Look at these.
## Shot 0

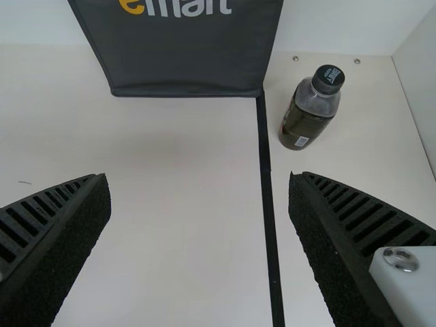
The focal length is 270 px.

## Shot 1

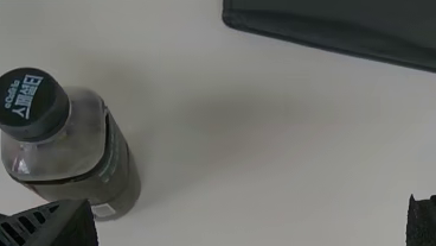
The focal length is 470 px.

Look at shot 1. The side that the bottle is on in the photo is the left.
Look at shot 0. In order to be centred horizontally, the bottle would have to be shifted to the left.
